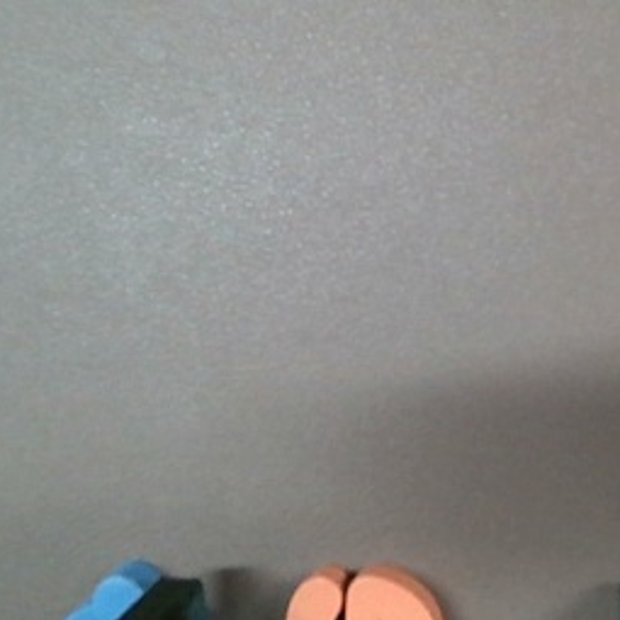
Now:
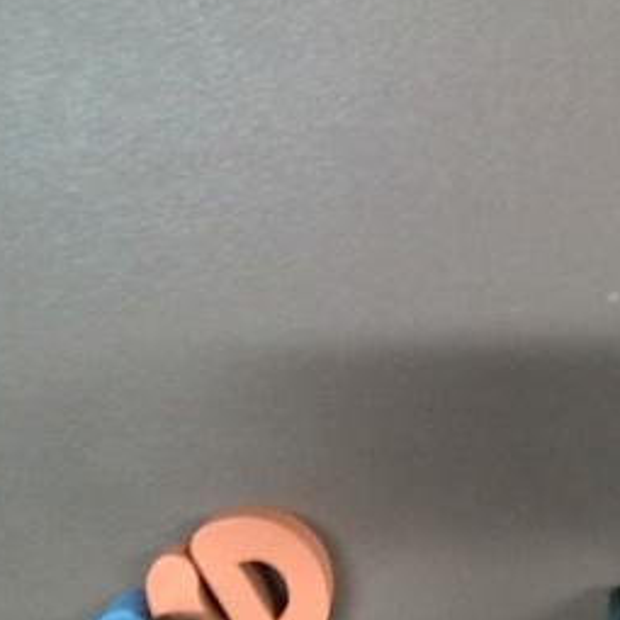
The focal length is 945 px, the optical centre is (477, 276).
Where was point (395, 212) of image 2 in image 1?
[564, 216]
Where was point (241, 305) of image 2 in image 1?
[431, 320]
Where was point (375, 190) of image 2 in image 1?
[543, 198]
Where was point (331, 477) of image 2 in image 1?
[534, 475]
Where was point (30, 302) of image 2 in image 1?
[239, 340]
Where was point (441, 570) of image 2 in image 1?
out of view
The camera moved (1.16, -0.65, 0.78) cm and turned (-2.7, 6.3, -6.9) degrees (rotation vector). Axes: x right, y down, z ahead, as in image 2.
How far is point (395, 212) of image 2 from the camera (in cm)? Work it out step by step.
Match in image 1: (564, 216)
Lens distortion: small
Without the rotation = (564, 216) rotated by (2.7, -6.3, 6.9) degrees = (469, 176)
Disparity in x = 469 − 395 = 74 px
Pixels from centre = 469 − 477 = -8 px
Depth = (focal length × move right − pixels from centre × move ahead) ÷ disparity = (945 × 1.16 − (-8) × 0.78) ÷ 74 = (1096.2 − (-6.24)) ÷ 74 = 1102.44 ÷ 74 = 14.9 cm
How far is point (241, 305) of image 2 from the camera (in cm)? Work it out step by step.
Match in image 1: (431, 320)
Lens distortion: small
Without the rotation = (431, 320) rotated by (2.7, -6.3, 6.9) degrees = (324, 264)
Disparity in x = 324 − 241 = 83 px
Pixels from centre = 324 − 477 = -153 px
Depth = (focal length × move right − pixels from centre × move ahead) ÷ disparity = (945 × 1.16 − (-153) × 0.78) ÷ 83 = (1096.2 − (-119.34)) ÷ 83 = 1215.54 ÷ 83 = 14.6 cm
